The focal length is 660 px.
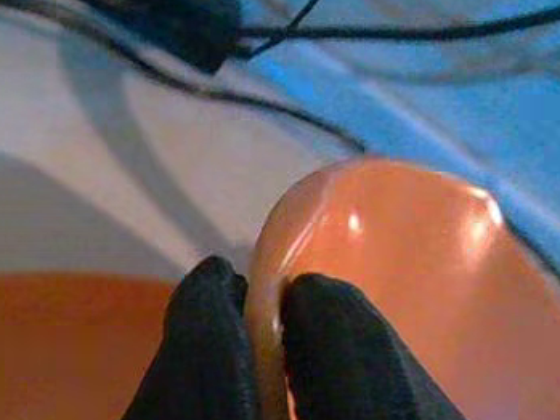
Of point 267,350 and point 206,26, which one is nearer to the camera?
point 267,350

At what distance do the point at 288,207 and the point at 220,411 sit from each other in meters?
0.051

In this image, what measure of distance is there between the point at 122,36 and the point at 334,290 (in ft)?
0.973

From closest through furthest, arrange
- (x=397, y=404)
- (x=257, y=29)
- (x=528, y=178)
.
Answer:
(x=397, y=404) < (x=257, y=29) < (x=528, y=178)

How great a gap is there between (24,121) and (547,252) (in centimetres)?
36.6

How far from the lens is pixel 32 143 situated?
0.796 ft

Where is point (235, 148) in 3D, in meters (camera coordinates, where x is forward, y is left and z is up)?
(0.339, 0.024, 0.031)

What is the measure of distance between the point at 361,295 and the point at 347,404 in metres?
0.021

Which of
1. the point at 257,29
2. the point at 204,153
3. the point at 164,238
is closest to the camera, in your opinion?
the point at 164,238

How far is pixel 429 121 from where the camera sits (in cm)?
43.7

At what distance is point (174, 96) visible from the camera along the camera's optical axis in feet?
1.103

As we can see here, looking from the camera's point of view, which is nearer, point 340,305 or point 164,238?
point 340,305

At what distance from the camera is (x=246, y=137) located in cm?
35.4

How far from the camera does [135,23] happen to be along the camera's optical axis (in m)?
0.349

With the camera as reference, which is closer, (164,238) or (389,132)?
(164,238)

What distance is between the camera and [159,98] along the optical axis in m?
0.326

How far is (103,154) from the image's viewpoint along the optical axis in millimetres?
266

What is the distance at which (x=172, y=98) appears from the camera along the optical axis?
33.4cm

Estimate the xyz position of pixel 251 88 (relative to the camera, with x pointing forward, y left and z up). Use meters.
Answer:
(0.396, 0.018, 0.072)

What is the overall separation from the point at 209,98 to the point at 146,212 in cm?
11.9

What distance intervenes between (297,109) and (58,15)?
156 mm

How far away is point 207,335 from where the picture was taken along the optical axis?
73 mm

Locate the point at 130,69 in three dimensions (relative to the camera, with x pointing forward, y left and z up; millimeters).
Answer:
(328, 76, 71)
